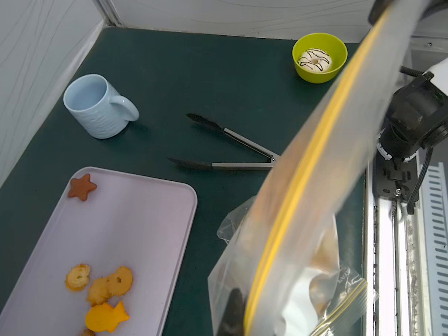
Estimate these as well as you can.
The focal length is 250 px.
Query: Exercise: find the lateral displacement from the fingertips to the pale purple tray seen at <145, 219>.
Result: Maybe 183 mm left.
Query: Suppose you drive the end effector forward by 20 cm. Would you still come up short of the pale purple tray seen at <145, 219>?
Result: Yes.
